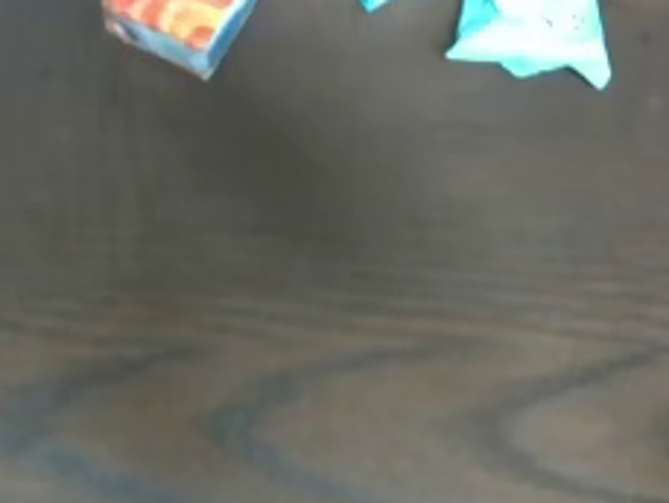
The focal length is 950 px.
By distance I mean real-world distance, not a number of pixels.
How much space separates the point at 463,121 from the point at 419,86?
2.7 centimetres

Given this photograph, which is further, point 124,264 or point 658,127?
point 658,127

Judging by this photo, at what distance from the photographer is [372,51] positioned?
470 millimetres

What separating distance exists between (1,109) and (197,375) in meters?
0.147

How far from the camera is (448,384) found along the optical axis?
1.391 ft

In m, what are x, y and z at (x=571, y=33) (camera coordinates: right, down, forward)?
(0.112, -0.102, 0.460)

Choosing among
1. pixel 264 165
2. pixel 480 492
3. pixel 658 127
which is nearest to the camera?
pixel 480 492

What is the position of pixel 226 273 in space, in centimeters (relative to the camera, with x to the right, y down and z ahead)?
(-4.8, 1.1, 42.3)

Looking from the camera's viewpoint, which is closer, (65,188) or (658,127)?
(65,188)

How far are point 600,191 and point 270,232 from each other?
163 millimetres

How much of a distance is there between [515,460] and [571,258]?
101 millimetres

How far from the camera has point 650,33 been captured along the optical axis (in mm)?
499

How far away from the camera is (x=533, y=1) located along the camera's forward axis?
458 millimetres

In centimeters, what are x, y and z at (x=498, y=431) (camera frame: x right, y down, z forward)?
(7.4, 8.1, 42.1)

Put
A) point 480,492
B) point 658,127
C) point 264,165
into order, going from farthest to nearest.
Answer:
point 658,127, point 264,165, point 480,492

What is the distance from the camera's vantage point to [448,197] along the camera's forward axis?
45.2 cm

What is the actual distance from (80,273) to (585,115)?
255mm

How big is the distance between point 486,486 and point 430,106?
182mm

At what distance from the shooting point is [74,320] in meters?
0.406

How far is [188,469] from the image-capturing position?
394 millimetres

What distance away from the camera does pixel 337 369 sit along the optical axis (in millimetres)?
418

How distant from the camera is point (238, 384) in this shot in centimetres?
40.9
